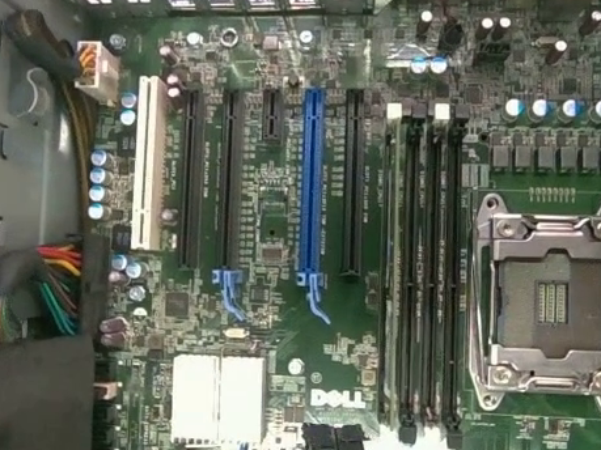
Question: Estimate the camera's range to the motherboard seen at (284,323).
Answer: approx. 25.3 cm

Question: Is pixel (270,403) out past 16 cm from the camera? Reply YES or NO.
Answer: YES

Question: Please report the distance between the lens and pixel (83,434).
Answer: approx. 22.7 cm

Question: Please report the distance between the lens and pixel (227,66).
Answer: approx. 27.0 cm

